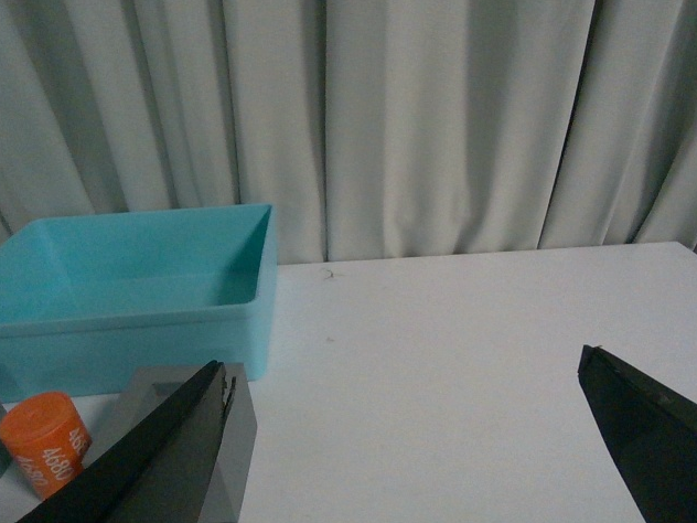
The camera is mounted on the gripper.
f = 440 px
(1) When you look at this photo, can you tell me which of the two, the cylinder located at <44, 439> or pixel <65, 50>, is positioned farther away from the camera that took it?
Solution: pixel <65, 50>
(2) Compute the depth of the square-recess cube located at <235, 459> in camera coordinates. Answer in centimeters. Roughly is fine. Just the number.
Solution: 34
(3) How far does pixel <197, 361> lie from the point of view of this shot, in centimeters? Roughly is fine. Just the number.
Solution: 43
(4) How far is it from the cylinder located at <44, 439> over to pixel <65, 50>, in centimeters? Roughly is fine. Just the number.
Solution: 43
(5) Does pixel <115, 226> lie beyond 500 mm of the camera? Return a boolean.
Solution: true
